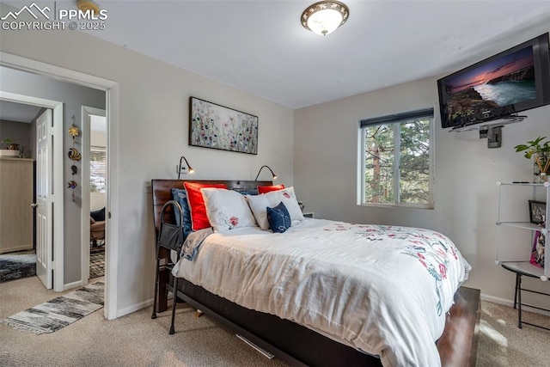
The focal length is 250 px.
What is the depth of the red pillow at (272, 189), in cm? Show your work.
Opposite edges: (257, 190), (285, 187)
Actual size ≈ 35.6 cm
Size in the image = √((285 − 257)² + (190 − 187)²) = 28 px
Depth = focal length × actual size ÷ size in the image = 250 × 35.6 ÷ 28 = 317.9 cm
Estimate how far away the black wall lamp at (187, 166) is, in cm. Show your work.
Opposite edges: (181, 155), (190, 174)
Actual size ≈ 22.9 cm
Size in the image = √((190 − 181)² + (174 − 155)²) = 21 px
Depth = focal length × actual size ÷ size in the image = 250 × 22.9 ÷ 21 = 272.6 cm
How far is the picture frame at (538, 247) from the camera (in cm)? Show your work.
Opposite edges: (538, 231), (536, 266)
Actual size ≈ 32.1 cm
Size in the image = √((538 − 536)² + (266 − 231)²) = 35 px
Depth = focal length × actual size ÷ size in the image = 250 × 32.1 ÷ 35 = 229.3 cm
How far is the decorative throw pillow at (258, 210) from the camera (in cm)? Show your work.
Opposite edges: (253, 195), (268, 229)
Actual size ≈ 37.2 cm
Size in the image = √((268 − 253)² + (229 − 195)²) = 37 px
Depth = focal length × actual size ÷ size in the image = 250 × 37.2 ÷ 37 = 251.4 cm
